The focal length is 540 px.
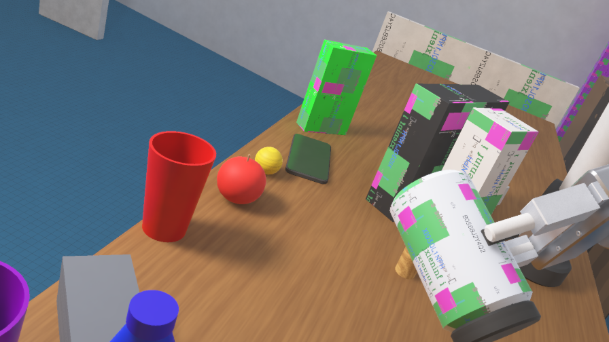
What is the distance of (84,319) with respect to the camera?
0.434m

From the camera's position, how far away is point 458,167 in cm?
76.1

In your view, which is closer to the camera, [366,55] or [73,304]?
[73,304]

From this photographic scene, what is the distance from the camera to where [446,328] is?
0.417m

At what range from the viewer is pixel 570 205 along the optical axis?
401mm

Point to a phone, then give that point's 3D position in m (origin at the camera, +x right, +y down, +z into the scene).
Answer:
(309, 159), at (0.009, -0.020, 0.918)

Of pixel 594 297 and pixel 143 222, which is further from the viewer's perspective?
pixel 594 297

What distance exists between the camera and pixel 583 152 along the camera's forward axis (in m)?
0.739

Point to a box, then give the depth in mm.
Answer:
(335, 87), 1004 mm

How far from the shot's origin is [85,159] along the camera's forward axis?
7.065 ft

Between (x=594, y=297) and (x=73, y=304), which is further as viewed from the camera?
(x=594, y=297)

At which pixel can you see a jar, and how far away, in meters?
(462, 259), 0.405 meters

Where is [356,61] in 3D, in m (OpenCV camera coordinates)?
(0.095, -0.200, 0.991)

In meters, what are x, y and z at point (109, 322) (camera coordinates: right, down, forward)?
(-0.158, 0.122, 0.439)

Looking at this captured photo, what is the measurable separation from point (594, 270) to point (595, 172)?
1.930 metres

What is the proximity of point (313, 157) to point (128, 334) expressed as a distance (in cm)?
62.0

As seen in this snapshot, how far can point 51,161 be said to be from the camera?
6.802 feet

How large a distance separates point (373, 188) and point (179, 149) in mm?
343

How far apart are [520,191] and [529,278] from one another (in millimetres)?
343

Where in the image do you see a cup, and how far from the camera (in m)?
[174, 183], 0.583 m

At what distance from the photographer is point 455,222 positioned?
41.7 cm
